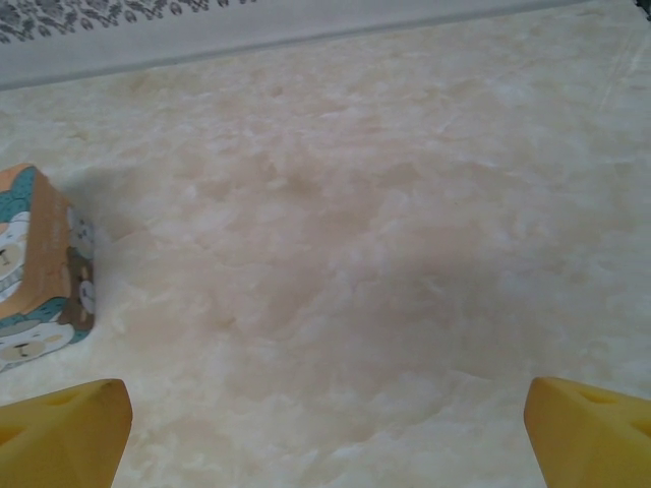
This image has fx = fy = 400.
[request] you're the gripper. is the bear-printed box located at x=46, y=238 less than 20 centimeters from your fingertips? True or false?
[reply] false
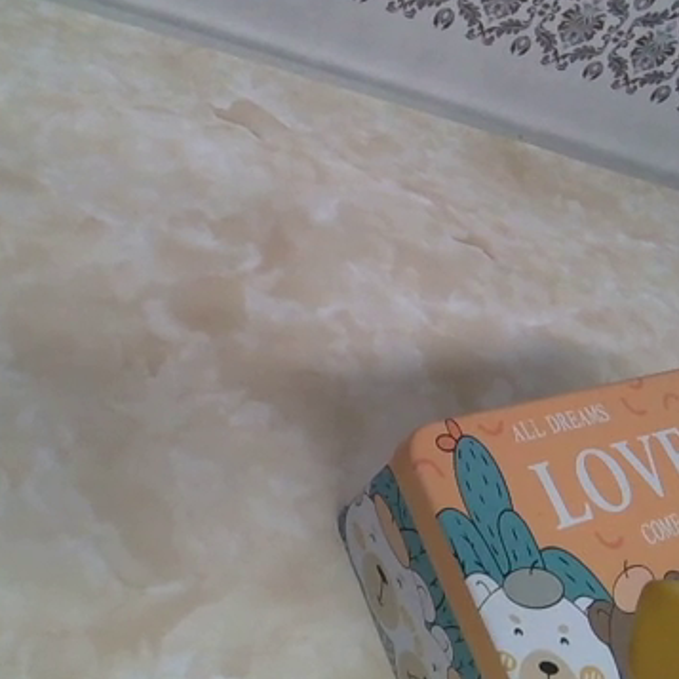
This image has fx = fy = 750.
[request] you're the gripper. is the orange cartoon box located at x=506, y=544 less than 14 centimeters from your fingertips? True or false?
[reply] false
